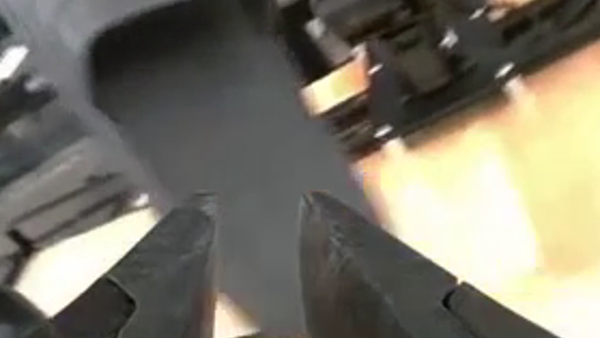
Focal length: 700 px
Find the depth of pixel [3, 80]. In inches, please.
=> 86in
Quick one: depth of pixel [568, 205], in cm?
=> 47cm
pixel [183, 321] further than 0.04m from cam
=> yes
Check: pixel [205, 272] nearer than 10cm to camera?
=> yes
